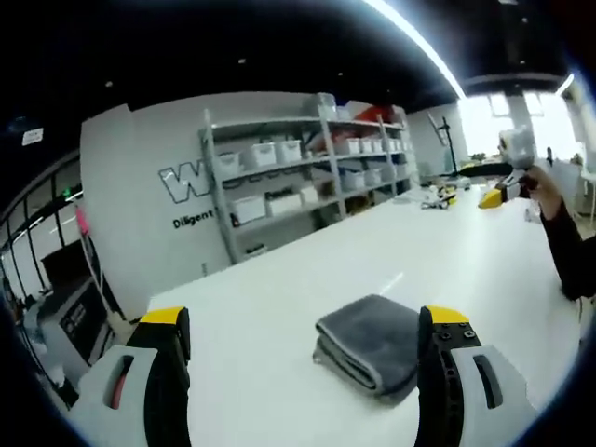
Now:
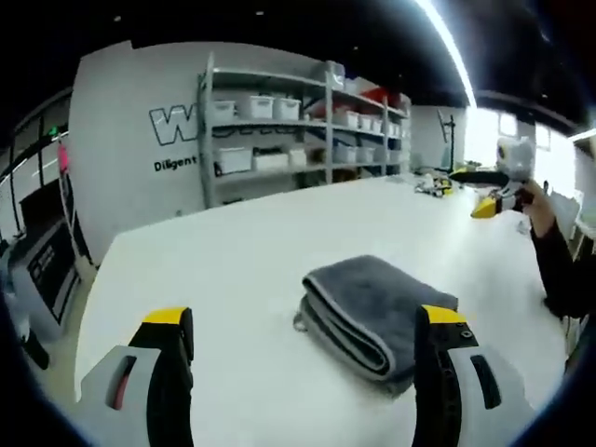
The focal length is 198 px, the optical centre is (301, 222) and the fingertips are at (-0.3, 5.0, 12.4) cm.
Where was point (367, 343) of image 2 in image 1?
[364, 369]
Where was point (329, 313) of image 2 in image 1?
[336, 349]
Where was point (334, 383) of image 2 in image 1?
[345, 400]
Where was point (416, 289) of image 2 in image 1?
[411, 319]
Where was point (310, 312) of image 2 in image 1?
[324, 349]
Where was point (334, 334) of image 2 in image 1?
[342, 364]
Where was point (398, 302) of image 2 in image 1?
[391, 334]
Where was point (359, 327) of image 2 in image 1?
[357, 359]
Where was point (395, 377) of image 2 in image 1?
[385, 392]
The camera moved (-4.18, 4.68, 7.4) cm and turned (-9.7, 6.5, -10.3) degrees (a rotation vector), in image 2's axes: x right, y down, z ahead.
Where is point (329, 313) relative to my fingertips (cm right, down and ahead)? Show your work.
Same point in image 1: (336, 349)
Lens distortion: noticeable, but triangulation still works here
Corrected for the turn = (336, 349) rotated by (9.7, -6.5, 10.3) degrees = (293, 307)
Disparity in x = 293 - 329 = -36 px
Pixels from centre = 293 - 301 = -8 px
Depth = (focal length * move right - pixels from centre * move ahead) / disparity = (198 * (-4.18) - (-8) * 7.4) / (-36) = (-827.64 - (-59.2)) / (-36) = -768.44 / (-36) = 21.3 cm
Right of the camera: about 3.3 cm
Down from the camera: about 10.6 cm
From the fingertips = (right, down, depth) - fingertips = (3.3, 10.6, 21.3) - (-0.3, 5.0, 12.4) = (3.6, 5.6, 8.9) cm
Between the fingers? no
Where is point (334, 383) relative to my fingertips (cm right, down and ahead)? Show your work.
Same point in image 1: (345, 400)
Lens distortion: too large to triangulate
Depth by eye: about 16.8 cm
Right of the camera: about 3.8 cm
Down from the camera: about 18.3 cm
From the fingertips = (right, down, depth) - fingertips = (3.8, 18.3, 16.8) - (-0.3, 5.0, 12.4) = (4.1, 13.3, 4.4) cm
Between the fingers? no
